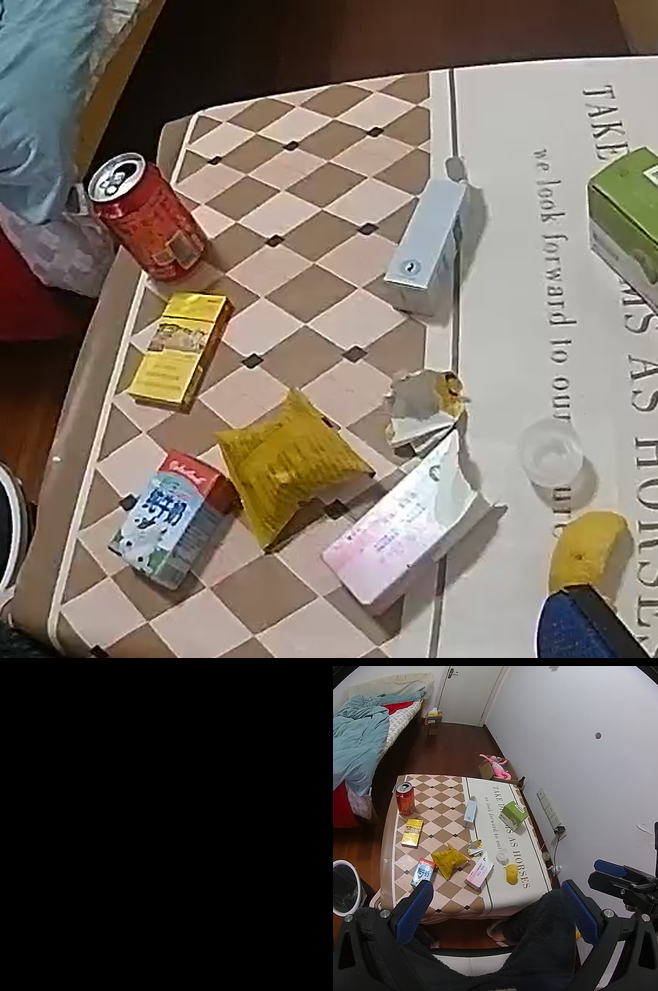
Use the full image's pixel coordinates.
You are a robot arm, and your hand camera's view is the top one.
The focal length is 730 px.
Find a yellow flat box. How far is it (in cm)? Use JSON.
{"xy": [179, 349], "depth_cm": 58.3}
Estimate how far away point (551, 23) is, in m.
1.214
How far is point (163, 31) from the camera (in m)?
1.763
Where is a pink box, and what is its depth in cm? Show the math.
Pixel: (411, 534)
Edge pixels: (344, 587), (465, 475)
Size in the image = √((465 − 344)² + (587 − 475)²) = 165 px
True size ≈ 9.6 cm
Depth = focal length × true size / size in the image = 730 × 9.6 / 165 = 42.5 cm
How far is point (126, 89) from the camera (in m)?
1.680
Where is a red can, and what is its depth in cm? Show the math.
Pixel: (150, 228)
Edge pixels: (105, 163), (187, 274)
Size in the image = √((187 − 105)² + (274 − 163)²) = 138 px
True size ≈ 11.8 cm
Depth = focal length × true size / size in the image = 730 × 11.8 / 138 = 62.4 cm
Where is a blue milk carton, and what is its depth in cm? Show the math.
Pixel: (173, 527)
Edge pixels: (142, 577), (213, 467)
Size in the image = √((213 − 142)² + (577 − 467)²) = 131 px
True size ≈ 8.9 cm
Depth = focal length × true size / size in the image = 730 × 8.9 / 131 = 49.6 cm
